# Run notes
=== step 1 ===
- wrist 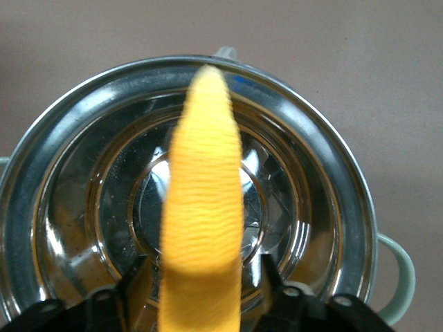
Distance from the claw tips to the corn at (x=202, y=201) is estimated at 0.045 metres.
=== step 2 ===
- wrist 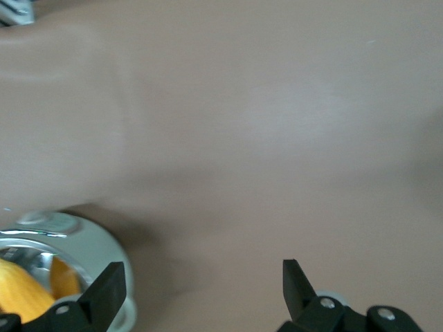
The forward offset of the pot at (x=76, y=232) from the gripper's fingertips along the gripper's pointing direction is 0.242 metres.
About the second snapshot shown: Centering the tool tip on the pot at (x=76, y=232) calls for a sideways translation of 0.213 metres to the left.
